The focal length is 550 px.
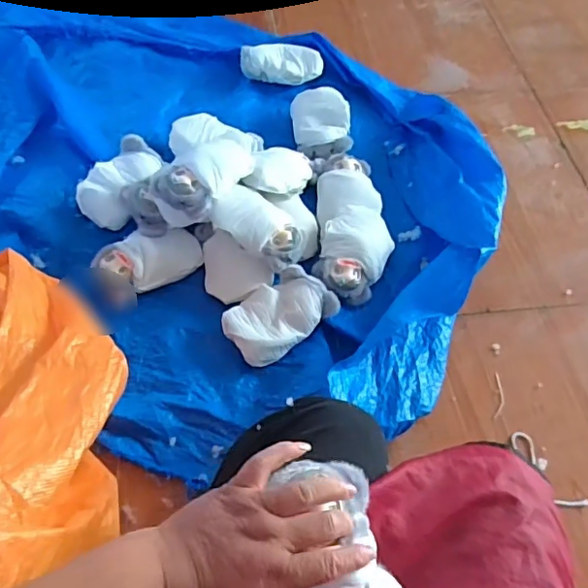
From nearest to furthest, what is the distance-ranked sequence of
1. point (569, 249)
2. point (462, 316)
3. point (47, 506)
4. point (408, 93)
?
point (47, 506) < point (462, 316) < point (569, 249) < point (408, 93)

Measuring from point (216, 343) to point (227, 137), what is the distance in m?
0.43

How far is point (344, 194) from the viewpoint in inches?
40.81

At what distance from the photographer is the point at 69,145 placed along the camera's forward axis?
1.11 m

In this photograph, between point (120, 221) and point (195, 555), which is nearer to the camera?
point (195, 555)

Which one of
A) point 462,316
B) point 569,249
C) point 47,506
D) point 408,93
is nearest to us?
point 47,506

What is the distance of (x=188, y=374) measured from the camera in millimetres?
884

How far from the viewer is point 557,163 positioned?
1.17 m

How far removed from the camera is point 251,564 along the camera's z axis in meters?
0.36

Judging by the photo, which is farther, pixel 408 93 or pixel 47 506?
pixel 408 93

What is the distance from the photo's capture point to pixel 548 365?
94.2 cm

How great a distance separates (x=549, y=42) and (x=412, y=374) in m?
1.00

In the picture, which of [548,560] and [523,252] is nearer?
[548,560]

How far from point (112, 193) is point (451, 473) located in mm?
750

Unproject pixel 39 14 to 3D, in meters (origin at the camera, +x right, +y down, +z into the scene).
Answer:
(-0.591, -0.649, 1.281)

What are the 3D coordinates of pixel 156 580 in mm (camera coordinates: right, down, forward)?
(-86, 180, 346)

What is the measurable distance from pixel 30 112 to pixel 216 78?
1.329 ft

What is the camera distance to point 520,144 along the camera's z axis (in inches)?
46.71

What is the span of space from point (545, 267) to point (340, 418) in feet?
2.25

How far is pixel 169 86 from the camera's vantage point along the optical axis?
123.3cm

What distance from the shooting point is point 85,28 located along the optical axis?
1.30m

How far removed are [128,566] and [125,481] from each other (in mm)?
491

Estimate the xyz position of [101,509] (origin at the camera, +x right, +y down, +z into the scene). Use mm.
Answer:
(-198, 222, 568)
